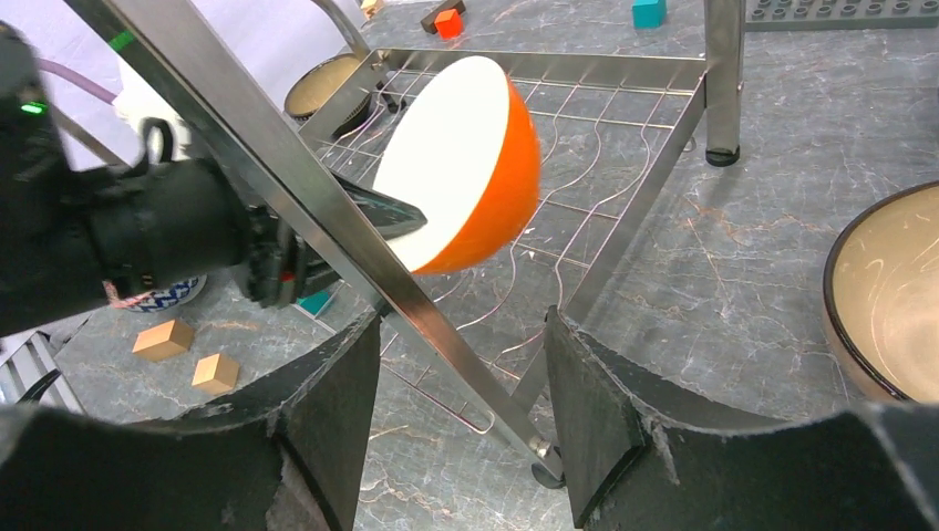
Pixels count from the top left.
1. Is the wooden cube at column 164, row 342 more or less of a hazard to an arm working on the right side of the view than to one on the left? Format: JSON
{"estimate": "less"}
2. Is nudging the wooden cube at column 164, row 342 to the left in the camera frame the way to close the gap between it and the gripper? Format: JSON
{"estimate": "no"}
